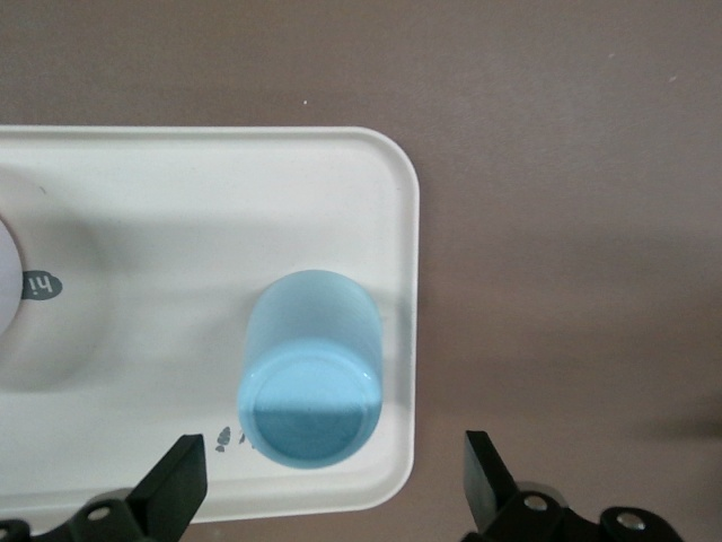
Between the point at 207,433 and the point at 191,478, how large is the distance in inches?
4.84

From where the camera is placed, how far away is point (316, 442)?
0.529ft

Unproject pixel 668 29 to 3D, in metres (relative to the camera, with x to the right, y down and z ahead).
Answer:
(0.161, -0.130, 0.230)

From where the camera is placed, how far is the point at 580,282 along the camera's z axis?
257 millimetres

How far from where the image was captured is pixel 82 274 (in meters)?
0.226

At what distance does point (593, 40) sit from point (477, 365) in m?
0.188

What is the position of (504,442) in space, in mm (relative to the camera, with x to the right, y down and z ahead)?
(89, 105, 276)

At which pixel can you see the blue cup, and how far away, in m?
[310,385], 0.156 m

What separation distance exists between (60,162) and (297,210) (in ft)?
0.385

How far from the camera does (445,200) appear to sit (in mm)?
238

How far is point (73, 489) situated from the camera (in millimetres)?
251

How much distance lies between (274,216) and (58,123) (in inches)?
4.42

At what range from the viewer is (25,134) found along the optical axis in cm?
20.8

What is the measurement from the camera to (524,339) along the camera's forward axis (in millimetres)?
261

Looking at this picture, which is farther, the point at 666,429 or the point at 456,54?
the point at 666,429

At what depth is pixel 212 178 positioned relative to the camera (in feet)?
0.729

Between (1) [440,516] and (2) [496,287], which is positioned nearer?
(2) [496,287]

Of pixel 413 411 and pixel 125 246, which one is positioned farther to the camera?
pixel 413 411
